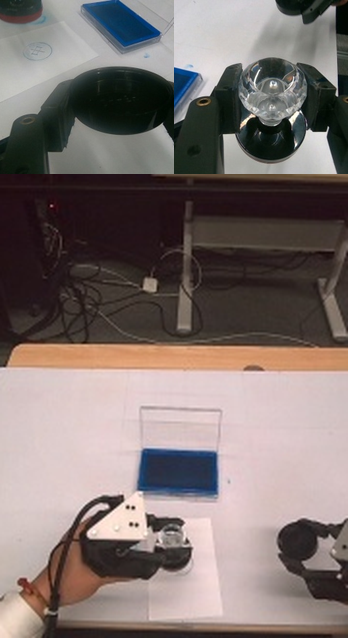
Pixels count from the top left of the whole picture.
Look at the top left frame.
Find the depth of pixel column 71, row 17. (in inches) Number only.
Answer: 11.7
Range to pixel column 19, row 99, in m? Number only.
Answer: 0.185
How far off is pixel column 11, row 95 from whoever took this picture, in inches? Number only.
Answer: 7.4
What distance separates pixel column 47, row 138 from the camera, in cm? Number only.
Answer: 7.3
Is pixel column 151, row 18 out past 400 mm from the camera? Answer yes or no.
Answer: no
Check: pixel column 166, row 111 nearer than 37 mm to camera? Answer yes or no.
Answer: no
